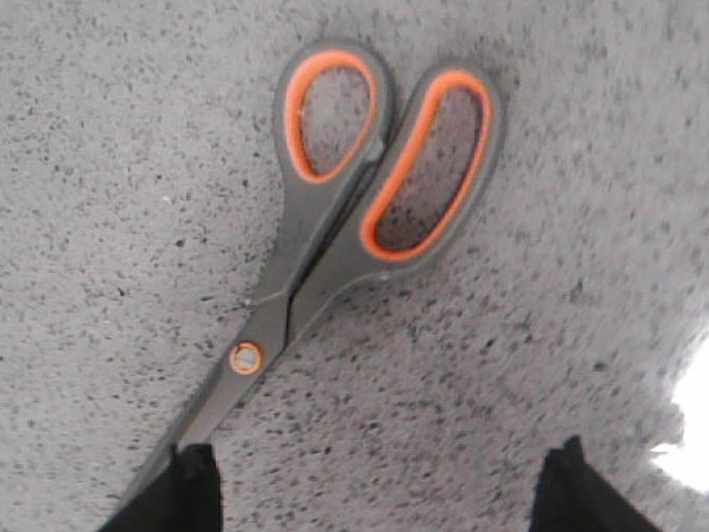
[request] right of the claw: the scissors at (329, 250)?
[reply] No.
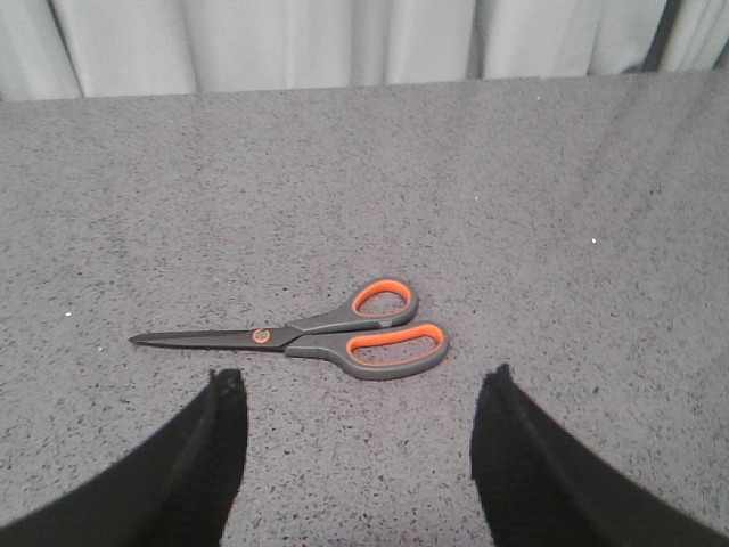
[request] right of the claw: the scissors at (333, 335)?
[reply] No.
